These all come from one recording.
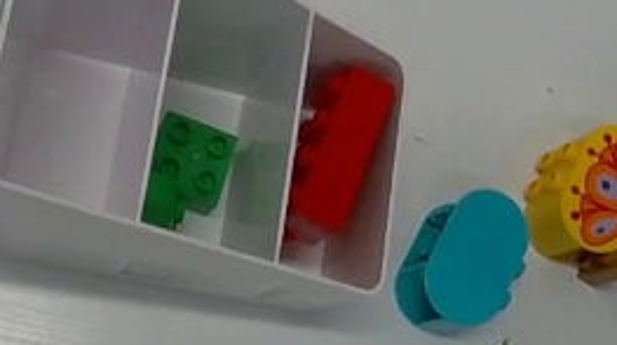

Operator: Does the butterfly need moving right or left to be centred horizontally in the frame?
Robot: left
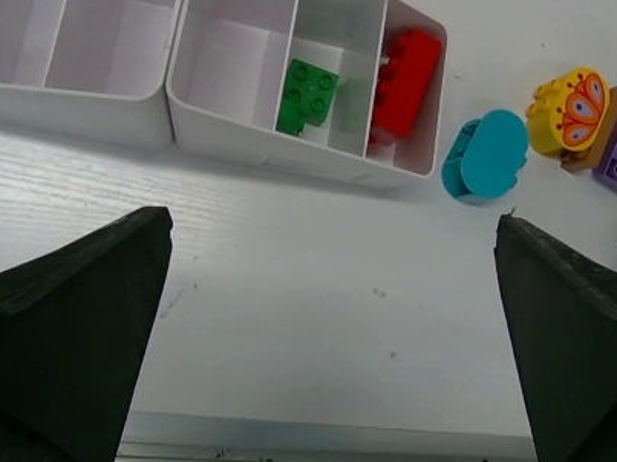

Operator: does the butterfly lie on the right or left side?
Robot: right
